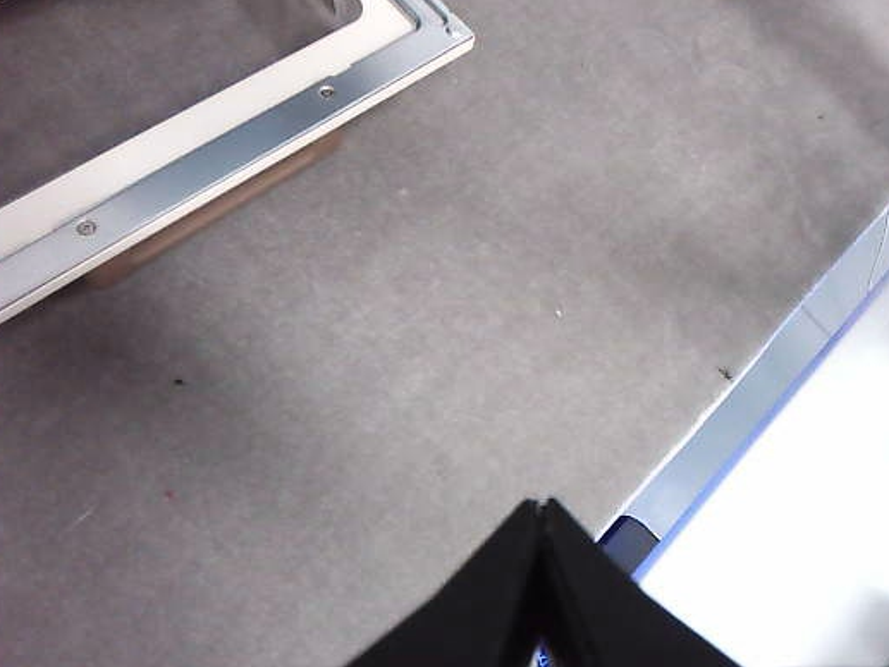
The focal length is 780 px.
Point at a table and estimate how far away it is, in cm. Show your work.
Pixel: (494, 298)
Opposite edges: (334, 151), (637, 484)
Size in the image = sqrt((637 - 334)**2 + (484 - 151)**2) = 450 px
Physical size ~ 22.9 cm
Distance = focal length * physical size / size in the image = 780 * 22.9 / 450 = 39.7 cm
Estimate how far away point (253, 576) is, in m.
0.325
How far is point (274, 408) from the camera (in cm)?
35.0
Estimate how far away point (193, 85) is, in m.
0.391
